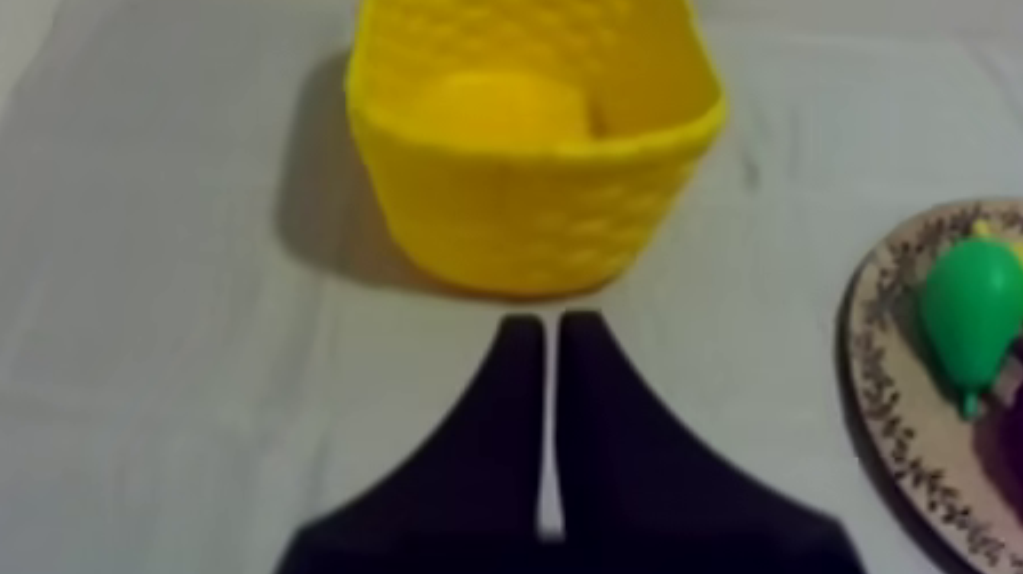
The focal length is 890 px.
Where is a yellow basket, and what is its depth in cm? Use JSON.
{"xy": [525, 193], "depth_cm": 41.2}
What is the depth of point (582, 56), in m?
0.62
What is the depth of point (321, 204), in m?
0.52
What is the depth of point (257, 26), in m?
0.66
